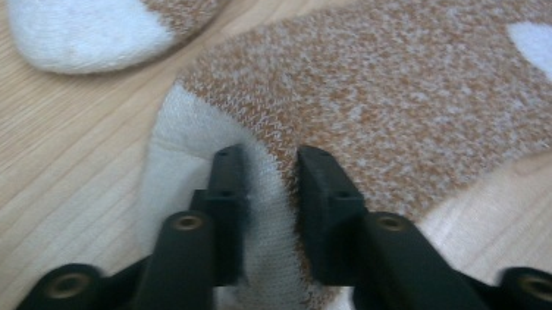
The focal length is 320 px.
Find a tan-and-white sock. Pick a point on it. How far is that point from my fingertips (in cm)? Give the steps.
Where the fingertips would meet: at (268, 184), depth ~ 11.4 cm
Tan-and-white sock: at (88, 30), depth ~ 12.0 cm
Ahead = object depth - fingertip depth = 12.0 - 11.4 = 0.6 cm
Right of the fingertips ~ -6.7 cm
Down from the fingertips ~ -5.8 cm
Straight-line distance = sqrt(ahead**2 + right**2 + down**2) = sqrt(0.6**2 + (-6.7)**2 + (-5.8)**2) = 8.9 cm
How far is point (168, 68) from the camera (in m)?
0.134
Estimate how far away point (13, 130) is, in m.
0.124
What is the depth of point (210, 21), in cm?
14.3
